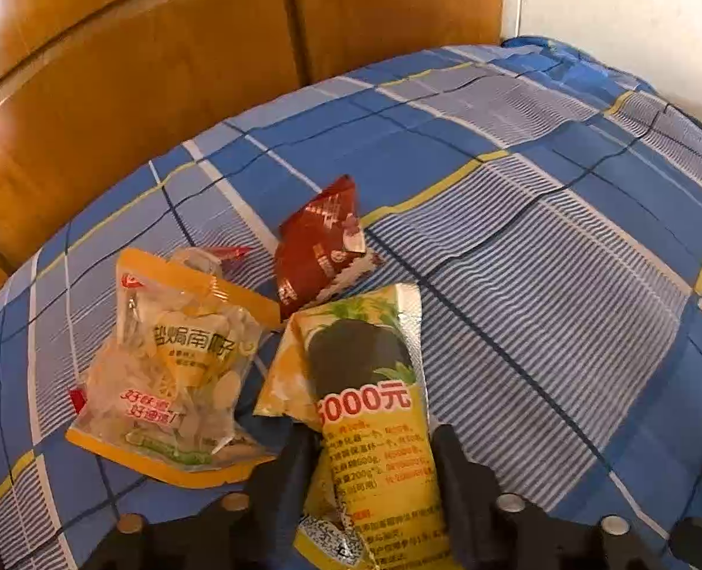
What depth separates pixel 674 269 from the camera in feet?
0.500

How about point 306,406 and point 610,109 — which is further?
point 610,109

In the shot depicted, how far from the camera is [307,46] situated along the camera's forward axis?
34.5 cm

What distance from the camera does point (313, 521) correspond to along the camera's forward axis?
0.289ft

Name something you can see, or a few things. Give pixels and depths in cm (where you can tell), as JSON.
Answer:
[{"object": "dark red packet", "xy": [321, 247], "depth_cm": 15.0}, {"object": "blue checked bedspread", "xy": [579, 305], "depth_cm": 14.4}, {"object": "yellow snack packet", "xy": [374, 434], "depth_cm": 9.6}, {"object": "clear orange-edged seed bag", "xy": [180, 376]}]

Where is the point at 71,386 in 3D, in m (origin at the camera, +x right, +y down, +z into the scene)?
(-0.154, 0.048, 0.148)

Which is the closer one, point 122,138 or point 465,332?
point 465,332

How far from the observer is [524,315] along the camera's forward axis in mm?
145

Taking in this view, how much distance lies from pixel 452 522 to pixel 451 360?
0.237 feet

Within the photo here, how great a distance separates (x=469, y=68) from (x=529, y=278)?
1.023ft

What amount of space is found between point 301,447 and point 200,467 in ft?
0.137

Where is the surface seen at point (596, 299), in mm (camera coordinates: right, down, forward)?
(117, 3, 145)

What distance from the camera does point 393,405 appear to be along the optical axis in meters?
0.102

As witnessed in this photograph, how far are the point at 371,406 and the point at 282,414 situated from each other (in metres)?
0.030

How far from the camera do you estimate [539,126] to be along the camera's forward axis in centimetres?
25.3

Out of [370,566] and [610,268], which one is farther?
[610,268]

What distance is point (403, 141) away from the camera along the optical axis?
0.241 metres

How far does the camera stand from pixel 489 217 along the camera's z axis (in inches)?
7.29
